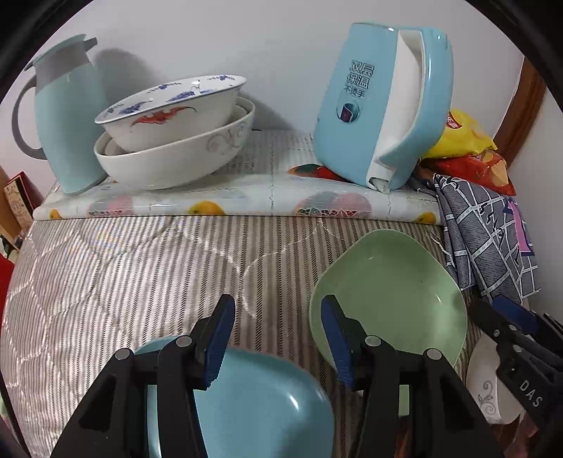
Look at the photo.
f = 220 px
Depth-wise, the green square plate located at (387, 292) exceeds the blue square plate located at (260, 402) by 0.064 m.
Looking through the camera, the point at (140, 262) is about 0.176 m away.
The image puts the blue kettle located at (383, 112) at a depth of 0.164 m.
In terms of distance to the camera, between the point at (356, 328) and the fruit-print mat located at (246, 200) the larger belongs to the fruit-print mat located at (246, 200).
Between the point at (240, 165) and the point at (211, 166), the one closer to the camera is the point at (211, 166).
